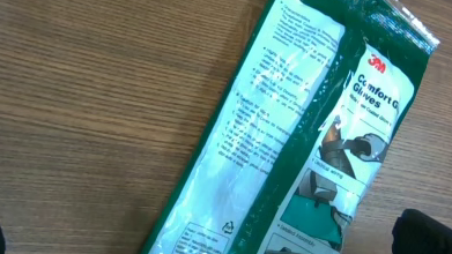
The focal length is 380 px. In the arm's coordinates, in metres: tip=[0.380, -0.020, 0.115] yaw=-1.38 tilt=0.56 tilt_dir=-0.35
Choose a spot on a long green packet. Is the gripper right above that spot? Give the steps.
Long green packet: at (243, 246)
Where the gripper would land: (130, 161)
Offset right in the picture: about 0.066 m
Offset up in the picture: about -0.053 m
Picture right, in the arm's axes = (cos(yaw), sin(yaw)) = (cos(-1.38), sin(-1.38)) = (0.190, -0.982)
Picture up, in the arm's axes = (-sin(yaw), cos(yaw)) = (0.982, 0.190)
Move = offset right * picture right + offset up * picture up = 0.066 * (0.190, -0.982) + (-0.053) * (0.982, 0.190) = (-0.040, -0.075) m
Goal = tip + move = (0.380, -0.020) + (-0.040, -0.075) = (0.340, -0.095) m
Distance to move = sqrt((-0.040)^2 + (-0.075)^2) = 0.085 m
Lined up (within 0.02 m)? 0.085 >= 0.02, so no
